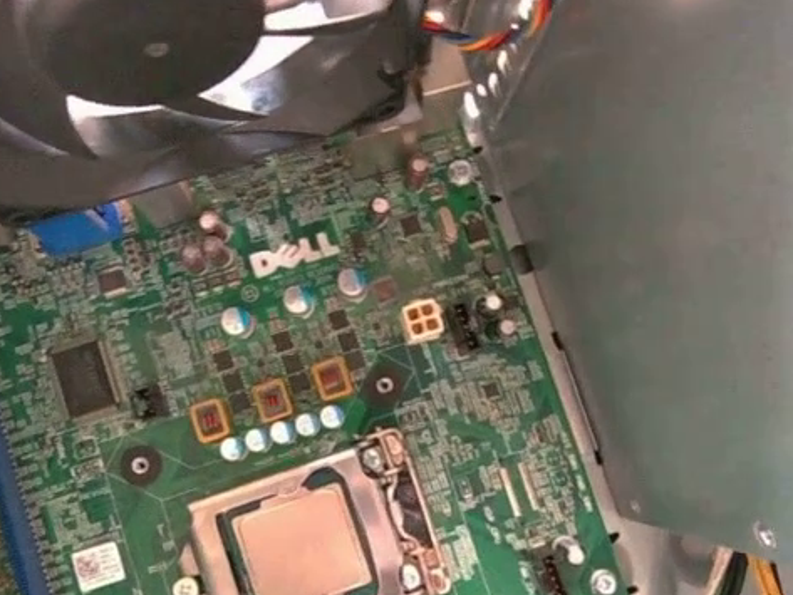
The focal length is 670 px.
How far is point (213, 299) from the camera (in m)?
0.200
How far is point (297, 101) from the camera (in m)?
0.146
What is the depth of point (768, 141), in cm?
10.2
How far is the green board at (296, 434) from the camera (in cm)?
19.8
